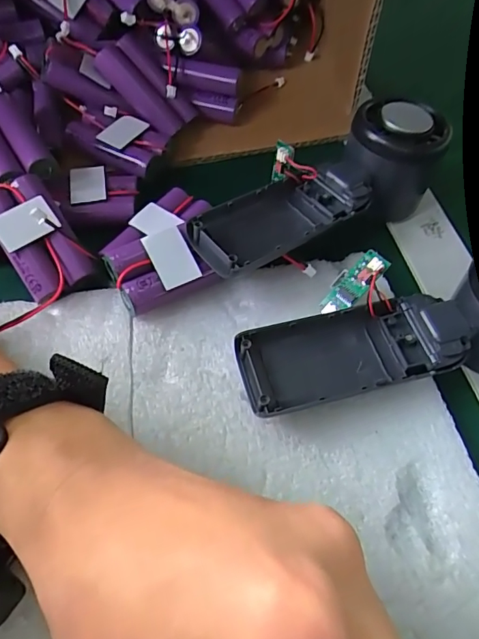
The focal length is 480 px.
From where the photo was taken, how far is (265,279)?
0.879 feet

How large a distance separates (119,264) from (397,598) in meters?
0.190

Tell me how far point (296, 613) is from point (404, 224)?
25.8cm

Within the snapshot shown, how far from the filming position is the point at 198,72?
32.7 centimetres

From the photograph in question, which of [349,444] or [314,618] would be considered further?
[349,444]

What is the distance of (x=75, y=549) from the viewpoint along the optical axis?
0.405 ft

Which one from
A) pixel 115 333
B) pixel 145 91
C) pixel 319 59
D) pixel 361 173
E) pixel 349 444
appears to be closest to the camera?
pixel 349 444

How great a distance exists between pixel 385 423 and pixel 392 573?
0.202ft

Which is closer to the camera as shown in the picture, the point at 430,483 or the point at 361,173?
the point at 430,483

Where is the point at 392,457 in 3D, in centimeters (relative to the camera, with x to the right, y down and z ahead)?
(6.8, 6.1, 21.2)

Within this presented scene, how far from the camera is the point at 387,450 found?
0.702ft

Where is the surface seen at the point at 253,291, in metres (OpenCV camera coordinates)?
(0.008, -0.015, 0.263)

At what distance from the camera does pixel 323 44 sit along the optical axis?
15.34 inches

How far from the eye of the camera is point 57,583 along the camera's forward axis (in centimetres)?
12.1

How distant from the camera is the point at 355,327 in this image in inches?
9.32

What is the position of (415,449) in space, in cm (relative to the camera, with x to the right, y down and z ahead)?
(7.9, 5.8, 21.5)

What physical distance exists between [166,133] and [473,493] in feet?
0.885

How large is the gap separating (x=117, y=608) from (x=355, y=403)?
0.468 feet

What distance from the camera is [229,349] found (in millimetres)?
239

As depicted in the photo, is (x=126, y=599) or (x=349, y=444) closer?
(x=126, y=599)

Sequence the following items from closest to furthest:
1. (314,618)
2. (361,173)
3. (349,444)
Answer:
(314,618)
(349,444)
(361,173)

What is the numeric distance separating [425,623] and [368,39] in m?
0.309

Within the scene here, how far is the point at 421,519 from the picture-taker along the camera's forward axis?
0.664 feet
